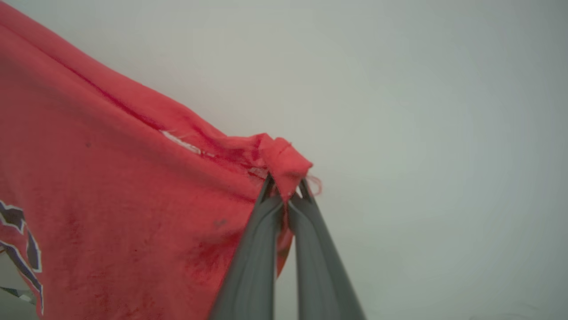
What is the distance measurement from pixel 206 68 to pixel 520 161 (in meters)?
0.42

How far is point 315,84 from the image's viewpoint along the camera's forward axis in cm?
29.4

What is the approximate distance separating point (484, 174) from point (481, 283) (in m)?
0.17

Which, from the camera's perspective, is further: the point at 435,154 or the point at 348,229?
the point at 348,229

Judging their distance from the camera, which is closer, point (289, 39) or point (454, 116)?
point (454, 116)

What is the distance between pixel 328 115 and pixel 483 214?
0.24 meters

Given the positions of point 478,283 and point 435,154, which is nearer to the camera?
point 435,154

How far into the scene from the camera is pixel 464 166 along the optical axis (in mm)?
259

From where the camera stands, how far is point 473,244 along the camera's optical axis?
28.3 centimetres

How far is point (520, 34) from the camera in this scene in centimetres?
25.2

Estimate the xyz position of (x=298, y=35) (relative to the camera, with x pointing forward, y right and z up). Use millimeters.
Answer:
(289, 22, 165)

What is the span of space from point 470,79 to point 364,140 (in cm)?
16.0

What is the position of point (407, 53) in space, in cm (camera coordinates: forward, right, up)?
(27.6, 16.0, 13.5)

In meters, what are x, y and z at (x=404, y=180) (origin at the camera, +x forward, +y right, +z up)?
(0.274, 0.155, -0.028)

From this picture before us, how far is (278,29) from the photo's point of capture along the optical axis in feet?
0.95

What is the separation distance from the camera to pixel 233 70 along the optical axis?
1.020 ft

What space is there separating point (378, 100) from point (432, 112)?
0.06 m

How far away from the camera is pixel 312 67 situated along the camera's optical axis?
29.4cm

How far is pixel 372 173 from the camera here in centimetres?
28.0

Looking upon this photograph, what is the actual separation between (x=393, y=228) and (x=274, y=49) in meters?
0.29

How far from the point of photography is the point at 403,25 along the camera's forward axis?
27.5 cm
